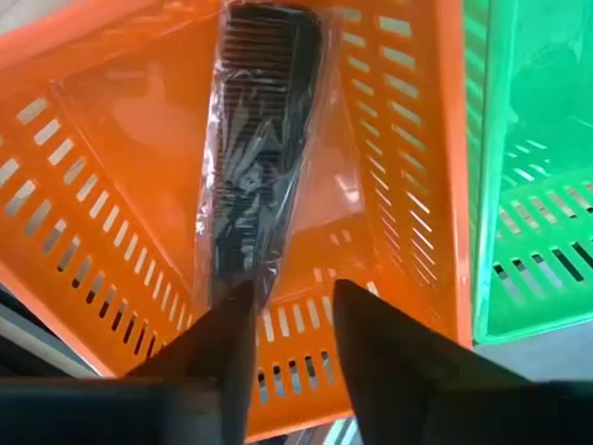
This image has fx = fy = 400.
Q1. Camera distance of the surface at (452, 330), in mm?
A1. about 135 millimeters

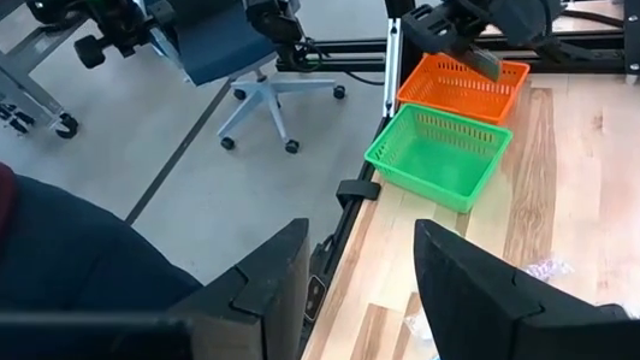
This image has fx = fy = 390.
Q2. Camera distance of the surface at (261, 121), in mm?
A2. about 2079 millimeters

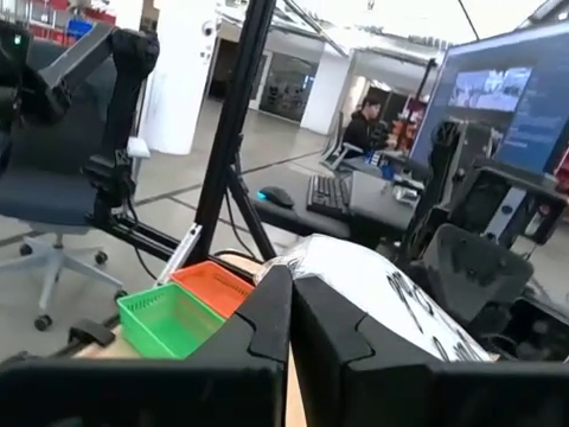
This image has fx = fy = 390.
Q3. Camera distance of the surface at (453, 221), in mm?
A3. about 285 millimeters

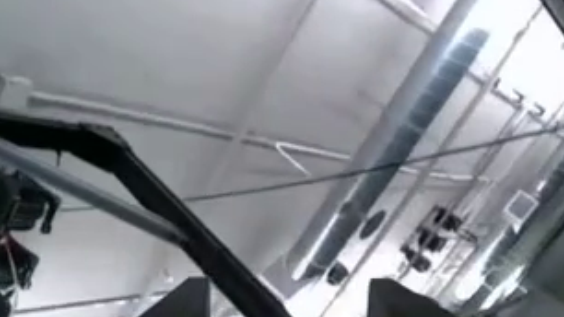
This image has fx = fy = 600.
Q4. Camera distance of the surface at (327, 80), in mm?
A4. about 3551 millimeters

